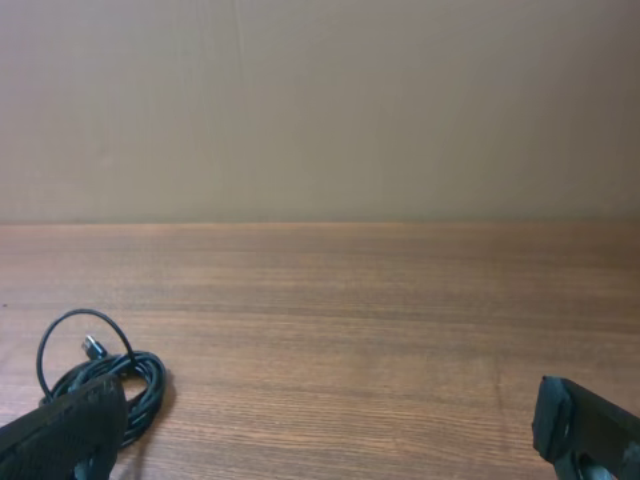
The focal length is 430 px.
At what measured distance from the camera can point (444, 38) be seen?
0.526 m

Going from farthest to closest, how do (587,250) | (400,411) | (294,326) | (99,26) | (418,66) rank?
1. (99,26)
2. (418,66)
3. (587,250)
4. (294,326)
5. (400,411)

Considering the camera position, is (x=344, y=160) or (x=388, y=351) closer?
(x=388, y=351)

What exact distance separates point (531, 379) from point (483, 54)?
0.395 meters

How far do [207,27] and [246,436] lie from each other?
0.497 metres

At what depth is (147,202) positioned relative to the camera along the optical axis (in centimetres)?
69.4

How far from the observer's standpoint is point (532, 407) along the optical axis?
309mm

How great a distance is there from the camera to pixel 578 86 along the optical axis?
526 millimetres

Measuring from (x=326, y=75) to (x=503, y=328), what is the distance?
1.256 ft

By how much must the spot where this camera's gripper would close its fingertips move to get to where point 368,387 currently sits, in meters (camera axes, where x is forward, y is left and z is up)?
(0.247, -0.035, -0.082)

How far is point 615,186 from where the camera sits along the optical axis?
1.874 ft

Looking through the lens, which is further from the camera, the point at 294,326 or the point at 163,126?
the point at 163,126

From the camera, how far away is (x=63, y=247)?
64.1 cm

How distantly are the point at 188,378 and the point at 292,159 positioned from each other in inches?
13.92

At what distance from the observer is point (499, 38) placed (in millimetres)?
517

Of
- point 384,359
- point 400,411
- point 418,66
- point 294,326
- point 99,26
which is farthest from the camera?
point 99,26

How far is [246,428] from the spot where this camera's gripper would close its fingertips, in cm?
25.2

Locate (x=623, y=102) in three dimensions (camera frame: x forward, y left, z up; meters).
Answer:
(0.525, -0.383, 0.174)

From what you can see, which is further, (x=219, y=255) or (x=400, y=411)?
(x=219, y=255)

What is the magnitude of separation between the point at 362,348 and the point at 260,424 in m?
0.111

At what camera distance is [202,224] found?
0.677 meters

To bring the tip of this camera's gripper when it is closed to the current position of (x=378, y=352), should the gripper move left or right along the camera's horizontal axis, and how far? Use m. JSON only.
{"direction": "right", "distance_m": 0.048}

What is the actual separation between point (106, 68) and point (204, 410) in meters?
0.506

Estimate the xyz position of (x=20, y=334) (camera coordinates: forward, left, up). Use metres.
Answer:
(0.450, 0.305, -0.096)

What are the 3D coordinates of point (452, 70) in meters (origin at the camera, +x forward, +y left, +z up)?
(0.541, -0.169, 0.216)

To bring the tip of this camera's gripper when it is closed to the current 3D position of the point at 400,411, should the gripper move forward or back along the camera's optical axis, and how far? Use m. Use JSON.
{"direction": "forward", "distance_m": 0.224}

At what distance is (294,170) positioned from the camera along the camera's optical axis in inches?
24.92
